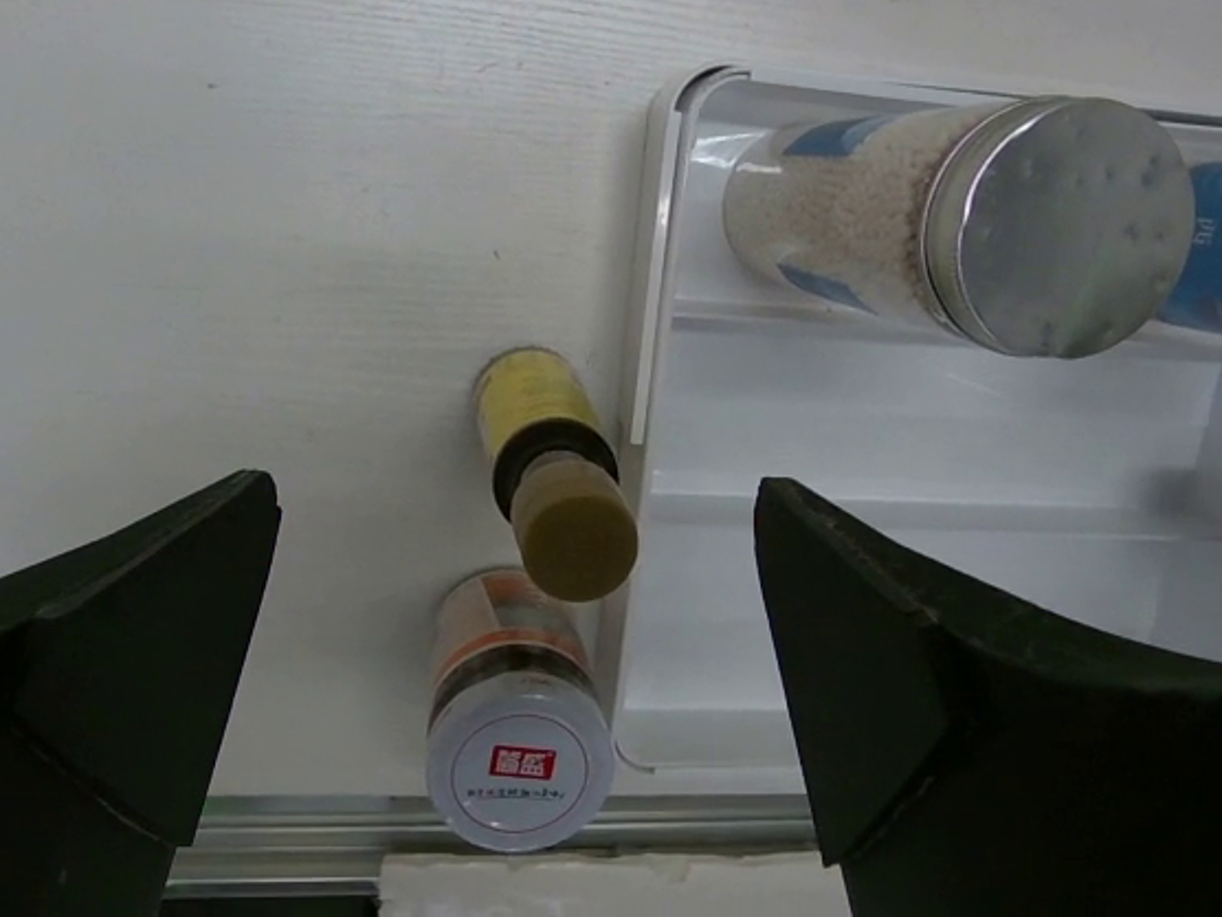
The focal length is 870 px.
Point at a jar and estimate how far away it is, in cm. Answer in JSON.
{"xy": [1025, 225], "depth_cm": 18.4}
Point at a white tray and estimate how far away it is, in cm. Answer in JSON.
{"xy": [1078, 482], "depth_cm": 37.6}
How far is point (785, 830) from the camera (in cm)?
41.2
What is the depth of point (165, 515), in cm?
12.1
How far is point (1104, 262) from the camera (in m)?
0.188
